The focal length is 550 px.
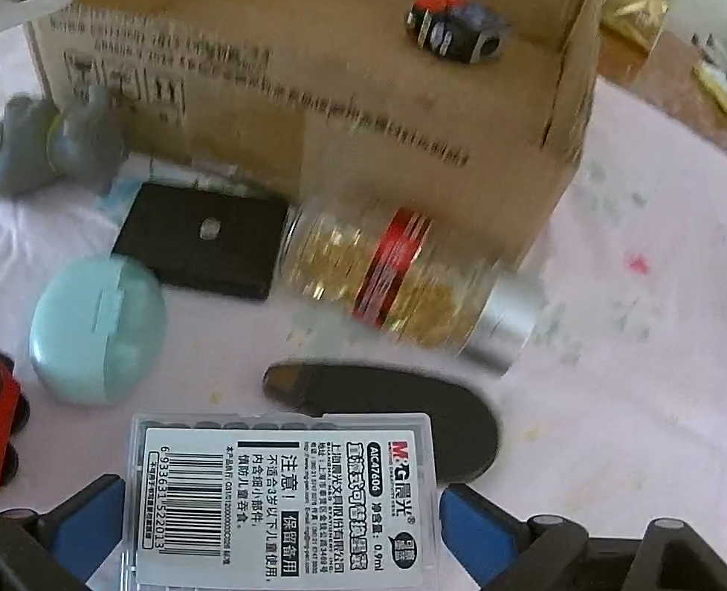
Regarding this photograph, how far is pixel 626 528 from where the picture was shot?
0.191 metres

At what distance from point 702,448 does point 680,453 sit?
0.016m

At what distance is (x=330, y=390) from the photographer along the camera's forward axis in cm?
18.9

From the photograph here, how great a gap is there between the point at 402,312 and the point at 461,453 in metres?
0.053

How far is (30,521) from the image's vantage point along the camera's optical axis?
0.084 meters

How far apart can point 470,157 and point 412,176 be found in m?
0.025

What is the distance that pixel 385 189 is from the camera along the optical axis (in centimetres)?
21.4

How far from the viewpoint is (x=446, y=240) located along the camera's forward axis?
19.5cm

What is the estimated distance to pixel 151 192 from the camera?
22.9cm

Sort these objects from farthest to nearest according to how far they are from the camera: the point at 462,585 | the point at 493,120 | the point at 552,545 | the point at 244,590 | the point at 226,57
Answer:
the point at 493,120 → the point at 226,57 → the point at 462,585 → the point at 244,590 → the point at 552,545

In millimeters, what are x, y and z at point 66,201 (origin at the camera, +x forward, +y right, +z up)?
(228, -135, 47)

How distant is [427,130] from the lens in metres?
0.187

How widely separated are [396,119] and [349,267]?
2.17 inches

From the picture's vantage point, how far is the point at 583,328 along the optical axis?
24.1 centimetres

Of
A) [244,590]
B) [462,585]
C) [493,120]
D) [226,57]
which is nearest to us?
[244,590]

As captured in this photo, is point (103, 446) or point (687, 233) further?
point (687, 233)

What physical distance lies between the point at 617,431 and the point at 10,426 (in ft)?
0.779

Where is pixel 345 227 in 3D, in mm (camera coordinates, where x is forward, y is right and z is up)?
(190, -6, 24)

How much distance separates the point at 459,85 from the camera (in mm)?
305

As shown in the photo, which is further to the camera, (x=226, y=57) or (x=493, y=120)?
(x=493, y=120)

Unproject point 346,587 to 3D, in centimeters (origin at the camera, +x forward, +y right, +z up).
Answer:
(11.0, -0.2, -6.4)

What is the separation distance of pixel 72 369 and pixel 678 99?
49.1cm
